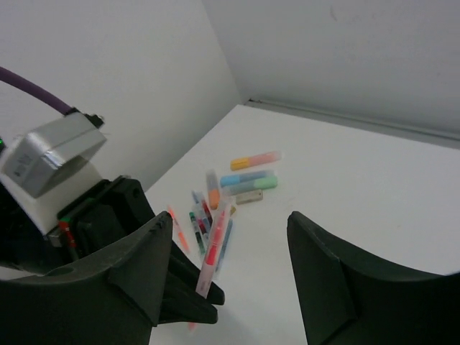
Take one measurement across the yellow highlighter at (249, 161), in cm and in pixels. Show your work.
Actual span ≈ 11.3 cm
Endpoints: (231, 165), (281, 155)
Span in the image = sqrt((281 - 231)^2 + (165 - 155)^2) = 51 px
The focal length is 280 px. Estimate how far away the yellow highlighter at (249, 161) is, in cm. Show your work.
Depth = focal length * actual span / span in the image = 280 * 11.3 / 51 = 62.0 cm
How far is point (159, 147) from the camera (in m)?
0.801
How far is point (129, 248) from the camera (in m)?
0.094
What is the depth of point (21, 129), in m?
0.573
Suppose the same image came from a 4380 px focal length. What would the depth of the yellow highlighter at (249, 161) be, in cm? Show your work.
Depth = focal length * actual span / span in the image = 4380 * 11.3 / 51 = 970.5 cm
